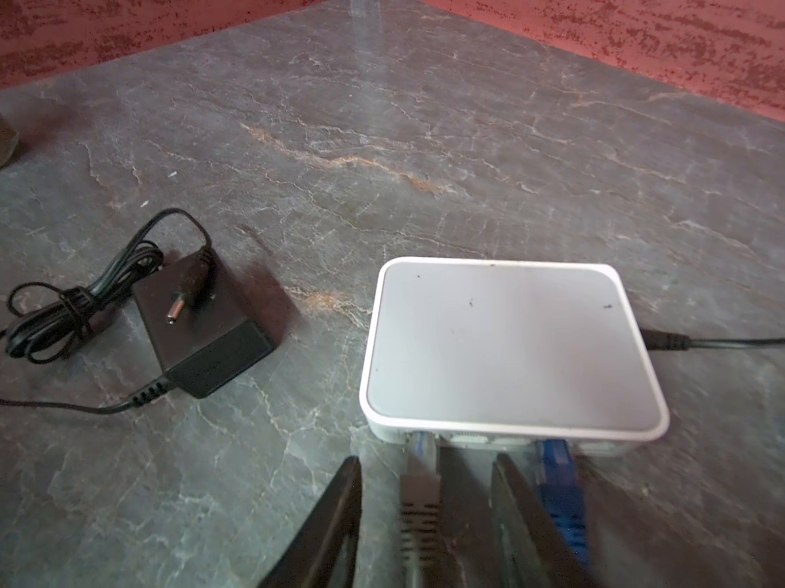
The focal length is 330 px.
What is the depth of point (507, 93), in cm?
28.8
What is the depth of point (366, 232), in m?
0.19
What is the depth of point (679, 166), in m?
0.22
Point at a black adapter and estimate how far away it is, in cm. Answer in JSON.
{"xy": [213, 341], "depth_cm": 12.3}
